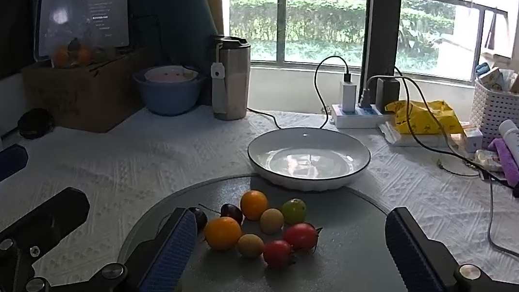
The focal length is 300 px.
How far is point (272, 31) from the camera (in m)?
2.040
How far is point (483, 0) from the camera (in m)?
1.736
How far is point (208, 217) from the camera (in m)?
0.330
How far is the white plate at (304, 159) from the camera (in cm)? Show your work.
Physical size ≈ 17.2 cm
Edge pixels: (249, 159), (370, 159)
Size in the image = 370 - 249 = 121 px
Depth = focal length * physical size / size in the image = 300 * 17.2 / 121 = 42.6 cm
